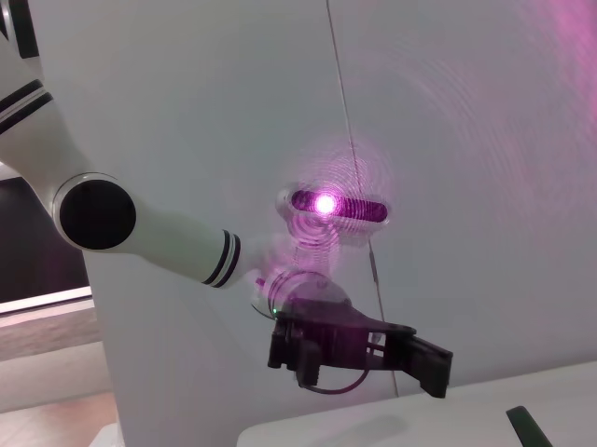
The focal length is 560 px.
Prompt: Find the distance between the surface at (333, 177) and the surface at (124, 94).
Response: 299 mm

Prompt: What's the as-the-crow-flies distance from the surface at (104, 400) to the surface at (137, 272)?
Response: 3311 mm

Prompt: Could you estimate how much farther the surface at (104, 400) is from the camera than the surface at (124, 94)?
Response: 2956 mm

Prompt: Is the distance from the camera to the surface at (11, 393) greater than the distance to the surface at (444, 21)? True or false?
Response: true

